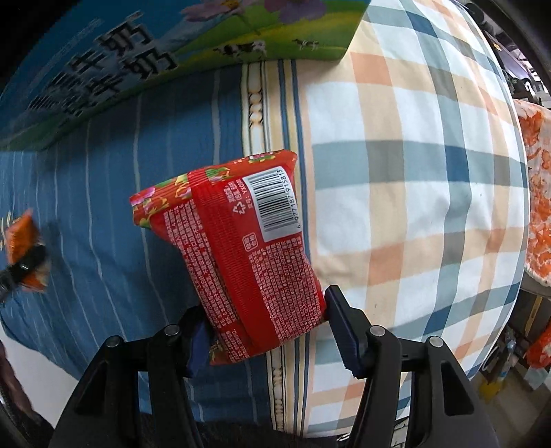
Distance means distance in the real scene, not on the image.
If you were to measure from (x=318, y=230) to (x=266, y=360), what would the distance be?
12.2 centimetres

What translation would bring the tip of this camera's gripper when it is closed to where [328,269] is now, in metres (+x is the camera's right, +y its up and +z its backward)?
(0.040, 0.011, -0.024)

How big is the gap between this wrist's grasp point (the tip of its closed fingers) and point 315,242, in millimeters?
47

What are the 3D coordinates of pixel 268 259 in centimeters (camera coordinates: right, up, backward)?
(-0.2, -1.0, -8.5)

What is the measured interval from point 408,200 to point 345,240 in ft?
0.20

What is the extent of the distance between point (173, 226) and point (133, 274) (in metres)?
0.12

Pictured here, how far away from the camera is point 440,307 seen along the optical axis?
15.9 centimetres

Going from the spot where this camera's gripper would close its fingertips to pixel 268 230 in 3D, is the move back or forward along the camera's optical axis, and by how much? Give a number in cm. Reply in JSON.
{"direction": "back", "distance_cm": 4.7}

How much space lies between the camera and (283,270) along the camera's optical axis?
8.8 cm

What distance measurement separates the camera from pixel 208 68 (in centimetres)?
11.5

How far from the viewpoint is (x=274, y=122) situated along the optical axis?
0.429 ft

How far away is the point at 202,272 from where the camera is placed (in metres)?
0.08

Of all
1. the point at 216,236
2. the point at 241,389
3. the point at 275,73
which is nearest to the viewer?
the point at 216,236

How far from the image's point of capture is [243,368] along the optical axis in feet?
0.55

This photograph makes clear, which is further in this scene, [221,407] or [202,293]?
[221,407]

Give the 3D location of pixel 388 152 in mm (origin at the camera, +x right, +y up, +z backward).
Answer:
(85, 62, -132)

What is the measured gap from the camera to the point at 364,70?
118mm

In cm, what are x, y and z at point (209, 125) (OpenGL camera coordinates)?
(-4.6, 7.9, -13.3)

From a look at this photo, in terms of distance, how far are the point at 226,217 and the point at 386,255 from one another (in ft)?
0.43

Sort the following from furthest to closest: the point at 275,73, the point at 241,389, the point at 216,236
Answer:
the point at 241,389 → the point at 275,73 → the point at 216,236

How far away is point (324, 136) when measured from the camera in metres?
0.13

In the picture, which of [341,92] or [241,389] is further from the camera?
[241,389]

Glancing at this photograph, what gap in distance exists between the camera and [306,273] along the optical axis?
9.1 cm

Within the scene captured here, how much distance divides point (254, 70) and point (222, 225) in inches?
4.92

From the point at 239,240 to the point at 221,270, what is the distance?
15 millimetres

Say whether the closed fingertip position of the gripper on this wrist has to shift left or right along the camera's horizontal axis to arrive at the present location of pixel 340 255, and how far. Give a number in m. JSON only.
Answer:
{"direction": "right", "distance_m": 0.048}
